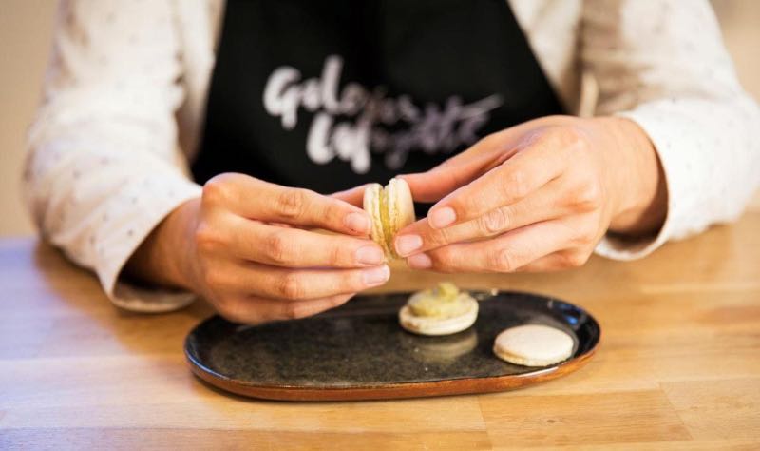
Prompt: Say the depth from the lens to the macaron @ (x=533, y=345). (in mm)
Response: 644 millimeters

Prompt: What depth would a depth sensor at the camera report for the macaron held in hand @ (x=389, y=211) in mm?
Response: 663 millimeters

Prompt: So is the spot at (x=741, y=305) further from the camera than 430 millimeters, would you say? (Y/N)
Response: Y

